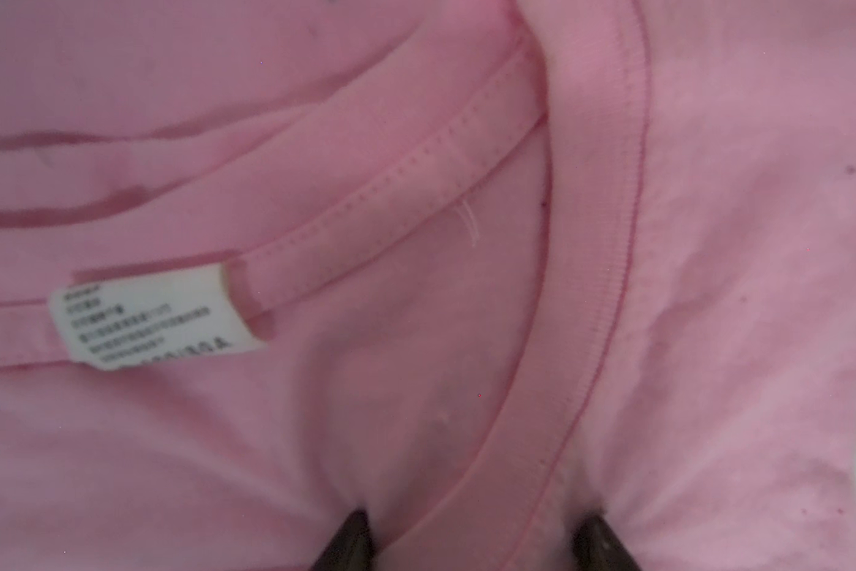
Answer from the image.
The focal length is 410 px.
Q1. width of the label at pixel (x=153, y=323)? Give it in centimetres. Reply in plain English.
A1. Probably around 1.6 cm.

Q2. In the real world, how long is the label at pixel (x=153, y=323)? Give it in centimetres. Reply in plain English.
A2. About 3.3 cm.

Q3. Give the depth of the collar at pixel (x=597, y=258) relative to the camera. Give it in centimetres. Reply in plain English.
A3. It's about 8.0 cm away.

